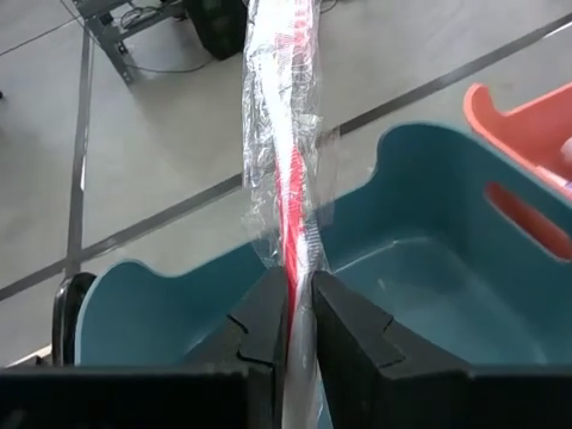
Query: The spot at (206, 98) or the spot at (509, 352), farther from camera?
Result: the spot at (206, 98)
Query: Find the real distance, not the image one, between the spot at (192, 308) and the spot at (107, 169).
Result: 1.92 m
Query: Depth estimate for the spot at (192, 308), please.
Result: 0.22 m
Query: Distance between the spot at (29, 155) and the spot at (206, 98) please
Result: 1.19 m
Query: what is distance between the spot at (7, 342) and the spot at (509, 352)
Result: 1.71 m
